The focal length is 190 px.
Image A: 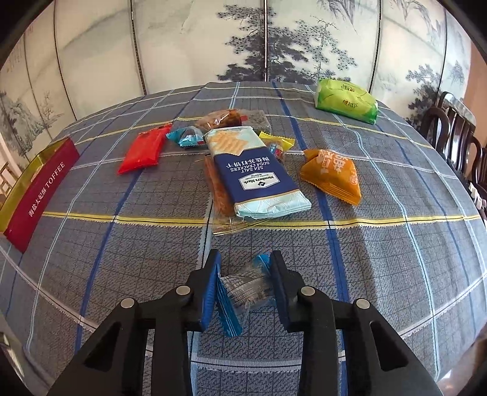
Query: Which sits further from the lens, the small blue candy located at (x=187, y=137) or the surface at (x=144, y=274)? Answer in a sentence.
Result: Of the pair the surface at (x=144, y=274) and the small blue candy located at (x=187, y=137), the one farther out is the small blue candy located at (x=187, y=137).
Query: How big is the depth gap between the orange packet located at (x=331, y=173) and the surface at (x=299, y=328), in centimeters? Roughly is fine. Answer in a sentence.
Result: The orange packet located at (x=331, y=173) sits deeper in the scene than the surface at (x=299, y=328), by 9cm.
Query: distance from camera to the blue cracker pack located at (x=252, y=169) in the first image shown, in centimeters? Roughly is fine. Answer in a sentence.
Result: The camera sees the blue cracker pack located at (x=252, y=169) in the first image shown at a depth of 15cm.
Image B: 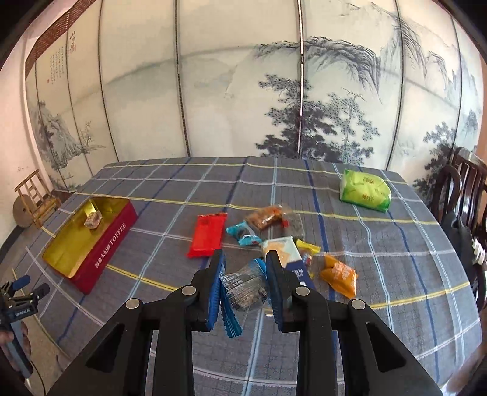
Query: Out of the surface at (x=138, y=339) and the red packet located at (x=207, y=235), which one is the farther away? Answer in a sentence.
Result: Checking the surface at (x=138, y=339) against the red packet located at (x=207, y=235), the farther from the camera turns out to be the red packet located at (x=207, y=235).
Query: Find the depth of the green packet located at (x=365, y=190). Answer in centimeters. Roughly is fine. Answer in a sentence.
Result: The estimated depth of the green packet located at (x=365, y=190) from the camera is 38cm.
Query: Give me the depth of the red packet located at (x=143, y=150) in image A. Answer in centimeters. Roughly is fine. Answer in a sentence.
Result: The red packet located at (x=143, y=150) in image A sits 22cm from the camera.
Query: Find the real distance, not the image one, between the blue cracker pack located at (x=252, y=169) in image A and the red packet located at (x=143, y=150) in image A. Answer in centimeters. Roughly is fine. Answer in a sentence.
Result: A straight line from the blue cracker pack located at (x=252, y=169) in image A to the red packet located at (x=143, y=150) in image A would be 16cm long.
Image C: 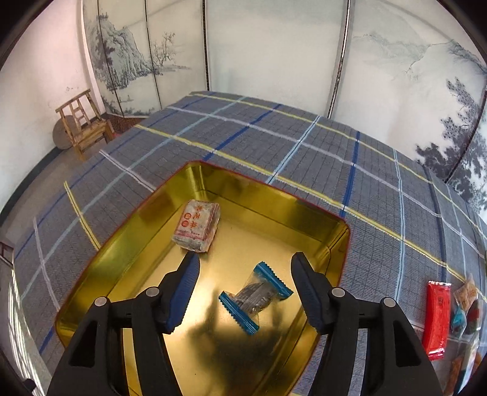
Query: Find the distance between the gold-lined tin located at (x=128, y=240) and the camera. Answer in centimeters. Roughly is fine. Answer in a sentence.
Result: The range from the camera to the gold-lined tin located at (x=128, y=240) is 15cm.
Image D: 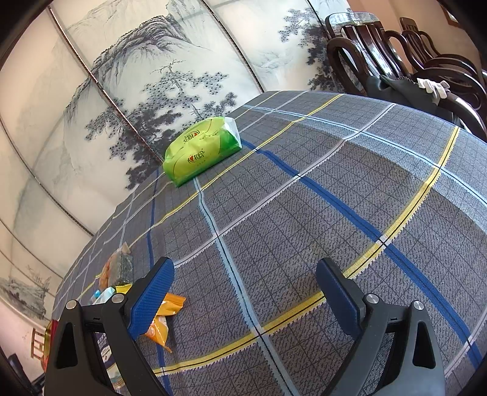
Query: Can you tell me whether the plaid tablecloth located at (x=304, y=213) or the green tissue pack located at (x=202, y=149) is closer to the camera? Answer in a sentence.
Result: Between the plaid tablecloth located at (x=304, y=213) and the green tissue pack located at (x=202, y=149), the one more in the foreground is the plaid tablecloth.
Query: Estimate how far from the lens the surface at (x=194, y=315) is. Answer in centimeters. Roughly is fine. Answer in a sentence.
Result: The range from the camera to the surface at (x=194, y=315) is 14cm.
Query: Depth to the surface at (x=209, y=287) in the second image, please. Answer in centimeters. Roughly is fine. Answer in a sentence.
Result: The surface at (x=209, y=287) in the second image has a depth from the camera of 8cm.
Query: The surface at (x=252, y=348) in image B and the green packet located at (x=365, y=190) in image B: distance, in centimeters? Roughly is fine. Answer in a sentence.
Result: The Euclidean distance from the surface at (x=252, y=348) in image B to the green packet located at (x=365, y=190) in image B measures 41cm.
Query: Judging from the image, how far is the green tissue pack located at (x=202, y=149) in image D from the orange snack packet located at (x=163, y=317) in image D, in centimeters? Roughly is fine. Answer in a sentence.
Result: The actual distance between the green tissue pack located at (x=202, y=149) in image D and the orange snack packet located at (x=163, y=317) in image D is close to 24cm.
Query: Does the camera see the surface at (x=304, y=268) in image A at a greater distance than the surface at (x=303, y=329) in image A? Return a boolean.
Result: true
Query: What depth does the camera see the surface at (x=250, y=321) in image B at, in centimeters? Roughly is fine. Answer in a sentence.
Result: The camera's distance to the surface at (x=250, y=321) in image B comes out to 22cm.
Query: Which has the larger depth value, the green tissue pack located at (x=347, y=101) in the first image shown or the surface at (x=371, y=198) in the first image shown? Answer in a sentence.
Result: Between the green tissue pack located at (x=347, y=101) in the first image shown and the surface at (x=371, y=198) in the first image shown, the more distant from the lens is the green tissue pack located at (x=347, y=101) in the first image shown.
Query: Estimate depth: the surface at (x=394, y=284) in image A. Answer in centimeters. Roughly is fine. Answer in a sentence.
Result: The surface at (x=394, y=284) in image A has a depth from the camera of 11cm.
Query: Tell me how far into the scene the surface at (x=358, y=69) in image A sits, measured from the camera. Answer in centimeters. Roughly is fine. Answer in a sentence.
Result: The surface at (x=358, y=69) in image A sits 52cm from the camera.
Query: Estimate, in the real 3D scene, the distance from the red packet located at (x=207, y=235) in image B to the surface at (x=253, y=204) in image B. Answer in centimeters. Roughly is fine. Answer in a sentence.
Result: distance from the red packet located at (x=207, y=235) in image B to the surface at (x=253, y=204) in image B is roughly 14cm
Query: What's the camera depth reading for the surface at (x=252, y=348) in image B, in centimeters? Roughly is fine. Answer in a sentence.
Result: The distance from the camera to the surface at (x=252, y=348) in image B is 19cm.
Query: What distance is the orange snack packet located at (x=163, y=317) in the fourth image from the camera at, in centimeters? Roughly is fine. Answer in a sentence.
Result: The orange snack packet located at (x=163, y=317) in the fourth image lies at roughly 14cm from the camera.
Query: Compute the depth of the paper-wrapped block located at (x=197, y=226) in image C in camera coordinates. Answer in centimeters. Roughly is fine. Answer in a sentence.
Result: By my estimate, the paper-wrapped block located at (x=197, y=226) in image C is 17cm from the camera.
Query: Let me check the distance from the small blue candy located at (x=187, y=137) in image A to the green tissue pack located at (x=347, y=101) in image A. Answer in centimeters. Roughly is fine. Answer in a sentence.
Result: The small blue candy located at (x=187, y=137) in image A and the green tissue pack located at (x=347, y=101) in image A are 31cm apart.
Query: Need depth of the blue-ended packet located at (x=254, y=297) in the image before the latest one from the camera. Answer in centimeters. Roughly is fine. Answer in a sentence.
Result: Along the camera's viewing axis, the blue-ended packet located at (x=254, y=297) in the image before the latest one is 13cm out.
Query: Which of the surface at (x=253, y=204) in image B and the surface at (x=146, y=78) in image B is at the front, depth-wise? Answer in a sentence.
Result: Weighing the surface at (x=253, y=204) in image B against the surface at (x=146, y=78) in image B for camera distance, the nearer is the surface at (x=253, y=204) in image B.
